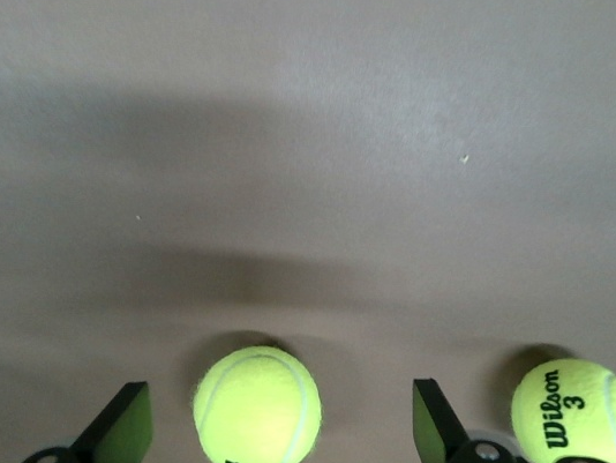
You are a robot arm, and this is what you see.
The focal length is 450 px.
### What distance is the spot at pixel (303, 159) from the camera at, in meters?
0.240 meters.

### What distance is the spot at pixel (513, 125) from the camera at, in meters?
0.238 meters.

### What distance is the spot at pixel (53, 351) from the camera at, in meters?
0.263 meters.

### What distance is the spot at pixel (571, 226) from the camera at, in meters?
0.253 meters.

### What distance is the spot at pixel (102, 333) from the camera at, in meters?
0.261 meters.

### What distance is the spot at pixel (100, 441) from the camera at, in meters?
0.115 meters.

